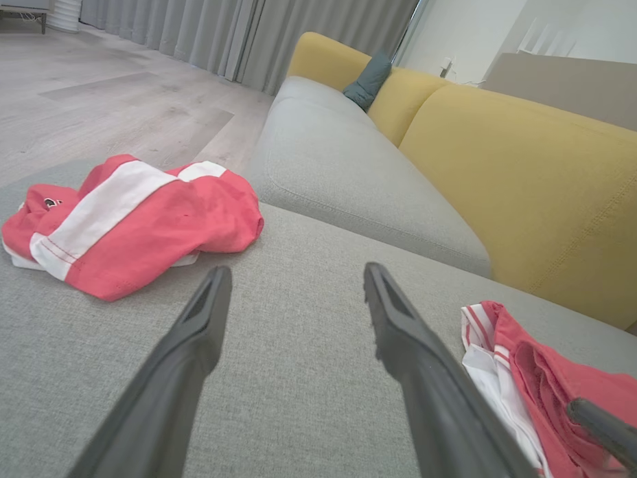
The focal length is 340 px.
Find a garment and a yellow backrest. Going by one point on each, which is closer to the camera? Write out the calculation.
Garment: at (104, 235), depth ≈ 24.6 cm
Yellow backrest: at (592, 207), depth ≈ 60.9 cm
Compare the depths: 24.6 < 60.9
Closer to the camera: garment
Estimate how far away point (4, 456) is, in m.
0.146
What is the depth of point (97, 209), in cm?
24.6
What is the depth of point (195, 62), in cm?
336.4
